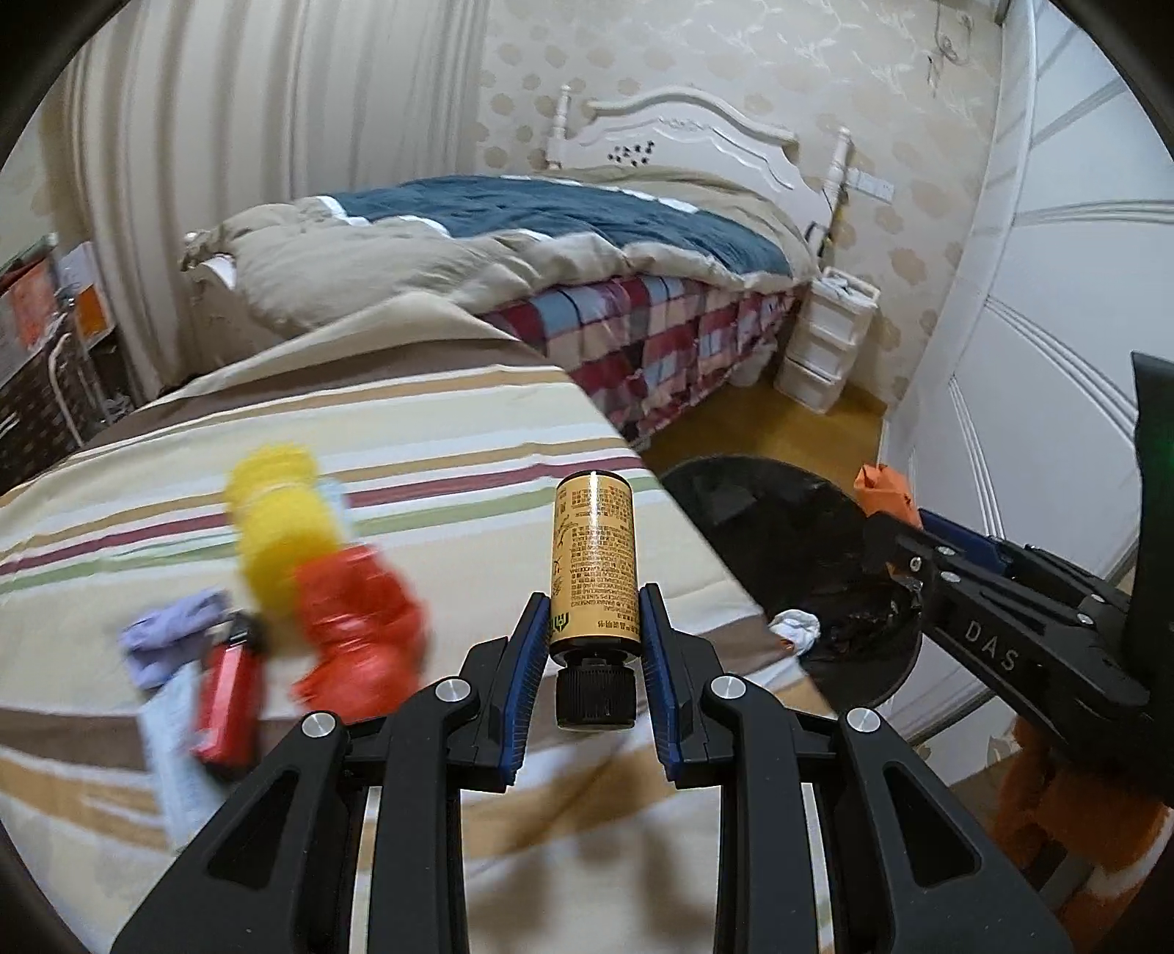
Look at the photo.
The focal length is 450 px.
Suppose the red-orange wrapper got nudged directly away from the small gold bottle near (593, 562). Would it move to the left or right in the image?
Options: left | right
left

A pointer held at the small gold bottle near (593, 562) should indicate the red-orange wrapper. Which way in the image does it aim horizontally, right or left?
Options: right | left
left

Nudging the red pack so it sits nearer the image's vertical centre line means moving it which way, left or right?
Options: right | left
right

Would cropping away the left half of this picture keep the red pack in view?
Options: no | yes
no

